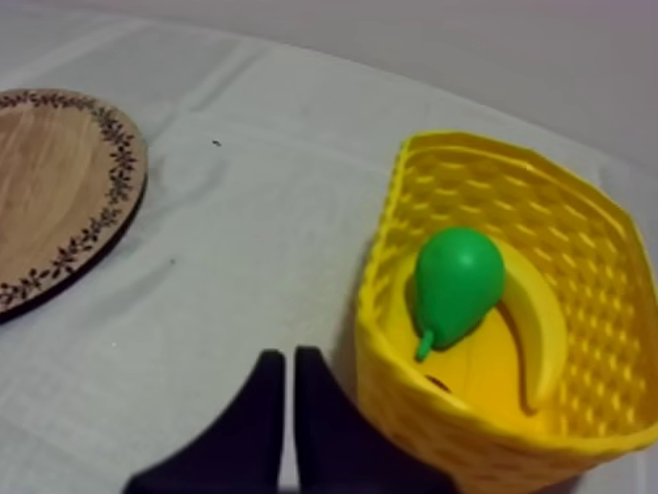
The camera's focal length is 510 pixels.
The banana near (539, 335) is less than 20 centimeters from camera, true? Nope
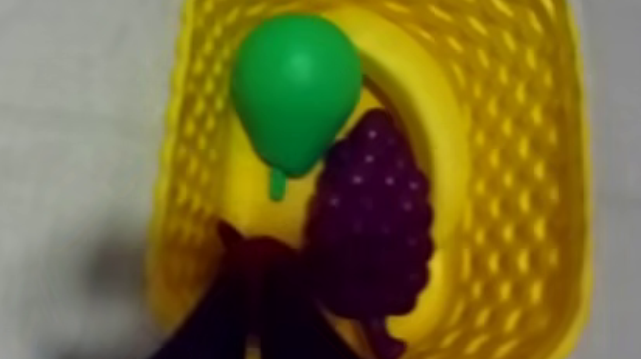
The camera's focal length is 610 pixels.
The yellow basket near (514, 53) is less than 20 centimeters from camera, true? Nope
